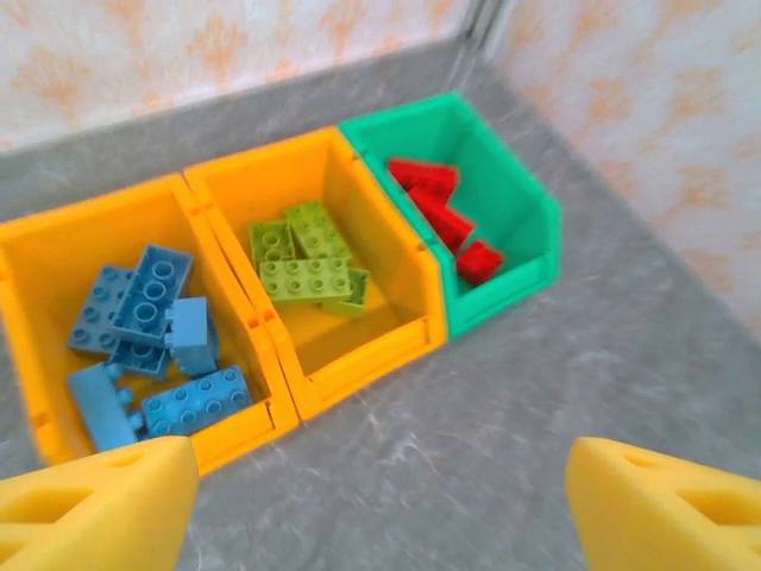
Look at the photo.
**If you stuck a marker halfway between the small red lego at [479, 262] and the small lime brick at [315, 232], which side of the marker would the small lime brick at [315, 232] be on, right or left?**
left

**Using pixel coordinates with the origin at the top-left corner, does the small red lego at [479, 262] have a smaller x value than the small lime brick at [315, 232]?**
no

